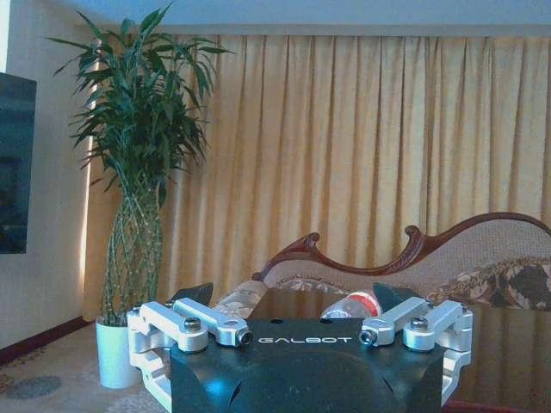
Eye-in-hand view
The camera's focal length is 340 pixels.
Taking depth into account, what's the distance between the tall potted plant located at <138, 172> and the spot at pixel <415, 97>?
1.9 m
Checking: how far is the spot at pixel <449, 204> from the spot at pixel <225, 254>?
1.7 m
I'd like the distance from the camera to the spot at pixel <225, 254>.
2.6 m
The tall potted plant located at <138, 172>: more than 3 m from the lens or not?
no
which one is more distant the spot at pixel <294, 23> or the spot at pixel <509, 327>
the spot at pixel <294, 23>
